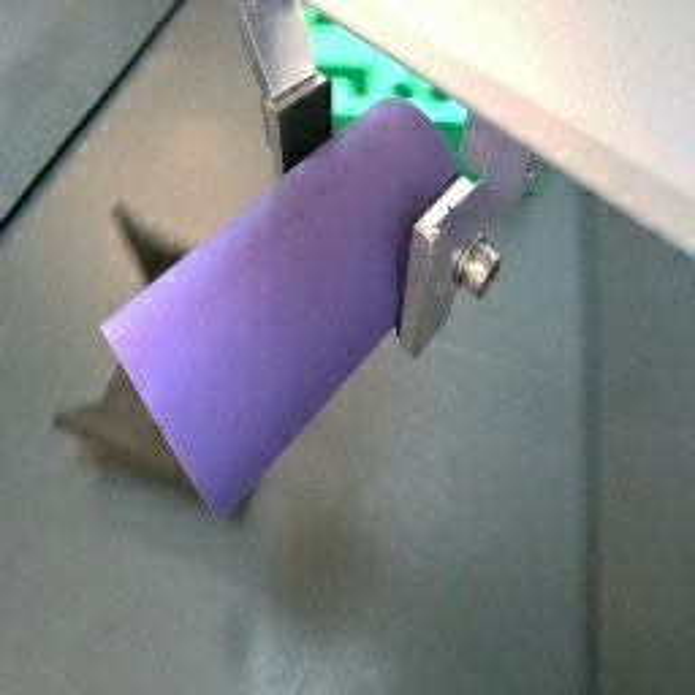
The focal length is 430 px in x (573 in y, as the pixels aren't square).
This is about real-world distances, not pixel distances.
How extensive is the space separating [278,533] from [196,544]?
0.049m

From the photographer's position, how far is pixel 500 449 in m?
0.276

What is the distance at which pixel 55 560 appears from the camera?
253 mm

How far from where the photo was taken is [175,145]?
42.0cm

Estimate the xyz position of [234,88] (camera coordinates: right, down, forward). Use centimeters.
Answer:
(-11.4, -21.2, 46.0)

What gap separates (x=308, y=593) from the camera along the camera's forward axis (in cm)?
24.2

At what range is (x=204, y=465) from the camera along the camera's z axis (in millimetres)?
102

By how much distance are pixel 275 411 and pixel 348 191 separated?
4.9 cm

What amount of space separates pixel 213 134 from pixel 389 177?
1.175 feet

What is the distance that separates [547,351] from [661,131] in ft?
0.913

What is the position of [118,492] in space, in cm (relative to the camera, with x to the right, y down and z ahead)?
(-14.2, 7.0, 27.0)

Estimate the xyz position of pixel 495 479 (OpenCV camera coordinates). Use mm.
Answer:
(99, 63, 268)

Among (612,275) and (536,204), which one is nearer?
(612,275)

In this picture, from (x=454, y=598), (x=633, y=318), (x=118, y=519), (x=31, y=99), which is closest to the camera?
(x=454, y=598)

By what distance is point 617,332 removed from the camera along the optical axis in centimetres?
29.0

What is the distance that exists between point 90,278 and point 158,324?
29.8 cm

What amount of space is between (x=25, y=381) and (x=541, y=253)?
405 mm

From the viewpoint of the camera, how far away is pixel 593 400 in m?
0.287

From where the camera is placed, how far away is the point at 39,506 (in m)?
0.268

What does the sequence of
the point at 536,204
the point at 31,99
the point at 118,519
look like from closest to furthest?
the point at 118,519 → the point at 536,204 → the point at 31,99

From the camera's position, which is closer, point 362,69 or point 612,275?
point 612,275

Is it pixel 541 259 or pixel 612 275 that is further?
pixel 541 259

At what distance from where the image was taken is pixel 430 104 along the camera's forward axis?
0.355 metres
